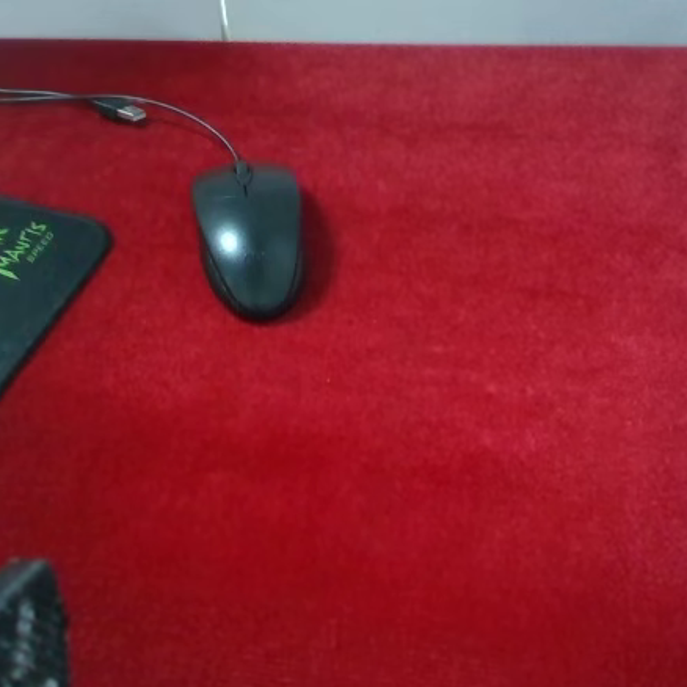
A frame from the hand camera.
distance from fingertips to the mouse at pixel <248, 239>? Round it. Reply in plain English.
Something like 38 centimeters.
